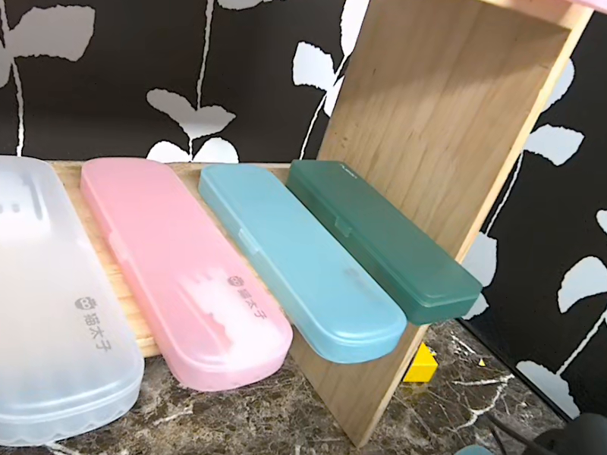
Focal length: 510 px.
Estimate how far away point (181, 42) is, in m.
0.568
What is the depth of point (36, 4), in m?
0.477
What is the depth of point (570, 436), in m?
0.232
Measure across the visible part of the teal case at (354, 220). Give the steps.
True size ≈ 19.6 cm
Edges: (291, 164), (460, 315)
Apparent size = √((460 - 291)² + (315 - 164)²) = 227 px
